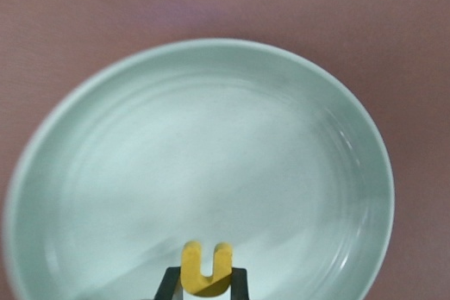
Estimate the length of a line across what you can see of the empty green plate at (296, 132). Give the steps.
True span ≈ 18.6 cm
Edge pixels: (11, 184), (393, 181)
Apparent span = √((393 - 11)² + (184 - 181)²) = 382 px
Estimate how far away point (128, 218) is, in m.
0.18
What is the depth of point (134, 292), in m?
0.19
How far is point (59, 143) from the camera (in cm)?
15.2
